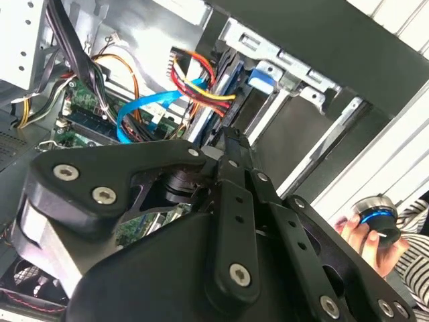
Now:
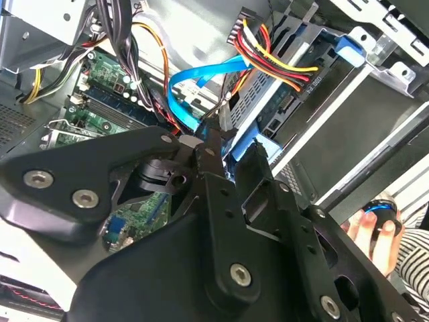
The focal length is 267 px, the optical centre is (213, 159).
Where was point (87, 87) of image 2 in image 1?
[69, 112]
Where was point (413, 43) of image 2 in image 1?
[308, 74]
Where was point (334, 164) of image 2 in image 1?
[283, 175]
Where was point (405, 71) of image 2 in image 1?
[315, 95]
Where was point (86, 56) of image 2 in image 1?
[67, 84]
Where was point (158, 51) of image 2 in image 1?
[130, 78]
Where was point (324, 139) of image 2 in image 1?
[281, 151]
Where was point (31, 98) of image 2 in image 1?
[23, 123]
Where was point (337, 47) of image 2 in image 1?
[249, 78]
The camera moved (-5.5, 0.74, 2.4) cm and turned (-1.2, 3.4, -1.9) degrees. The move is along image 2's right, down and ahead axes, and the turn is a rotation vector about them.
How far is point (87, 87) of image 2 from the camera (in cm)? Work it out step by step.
In image 1: (69, 112)
Lens distortion: small
Without the rotation = (69, 112) rotated by (1.2, -3.4, 1.9) degrees = (49, 99)
Parallax in x = 49 - 87 = -38 px
Pixels from centre = 49 - 213 = -164 px
Depth = (focal length · move right - pixels from centre · move ahead) / parallax = (267 · (-5.5) - (-164) · 2.4) / (-38) = (-1468.5 - (-393.6)) / (-38) = -1074.9 / (-38) = 28.3 cm
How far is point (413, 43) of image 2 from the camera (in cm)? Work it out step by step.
In image 1: (308, 74)
Lens distortion: small
Without the rotation = (308, 74) rotated by (1.2, -3.4, 1.9) degrees = (294, 72)
Parallax in x = 294 - 413 = -119 px
Pixels from centre = 294 - 213 = 81 px
Depth = (focal length · move right - pixels from centre · move ahead) / parallax = (267 · (-5.5) - 81 · 2.4) / (-119) = (-1468.5 - 194.4) / (-119) = -1662.9 / (-119) = 14.0 cm
